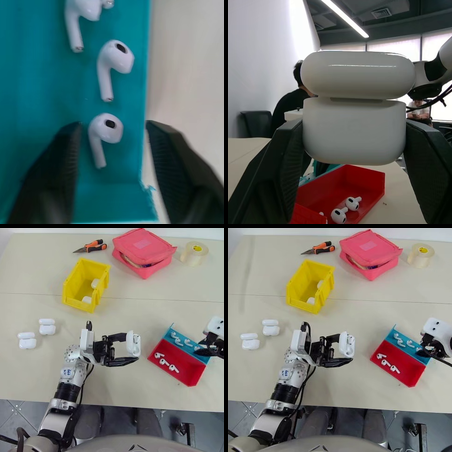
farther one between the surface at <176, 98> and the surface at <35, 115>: The surface at <176, 98>.
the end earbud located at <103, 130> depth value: 104 millimetres.
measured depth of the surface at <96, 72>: 109 millimetres.
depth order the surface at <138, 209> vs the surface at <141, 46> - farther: The surface at <141, 46>.
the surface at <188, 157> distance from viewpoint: 66 millimetres.
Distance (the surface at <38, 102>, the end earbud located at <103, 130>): 39 millimetres.
